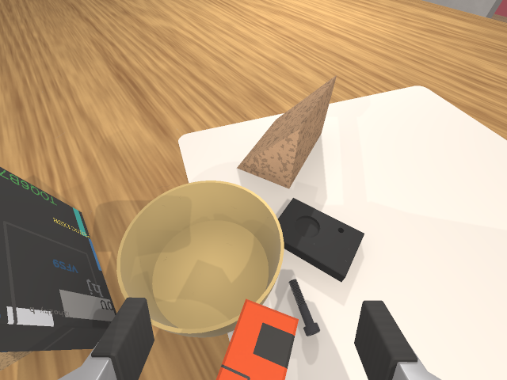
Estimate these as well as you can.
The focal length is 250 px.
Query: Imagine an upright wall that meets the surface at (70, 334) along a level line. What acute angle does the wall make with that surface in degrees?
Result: 0°
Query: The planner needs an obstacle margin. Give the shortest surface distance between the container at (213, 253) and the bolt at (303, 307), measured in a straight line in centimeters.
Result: 1.2 cm
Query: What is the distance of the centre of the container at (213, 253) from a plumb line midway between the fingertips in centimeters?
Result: 5.4 cm
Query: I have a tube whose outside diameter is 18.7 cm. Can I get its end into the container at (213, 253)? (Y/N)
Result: N
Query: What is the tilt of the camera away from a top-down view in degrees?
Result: 39°
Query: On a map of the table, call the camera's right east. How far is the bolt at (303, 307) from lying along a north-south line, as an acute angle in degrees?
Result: 17°
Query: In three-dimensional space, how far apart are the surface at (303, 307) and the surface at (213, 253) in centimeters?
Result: 7.2 cm
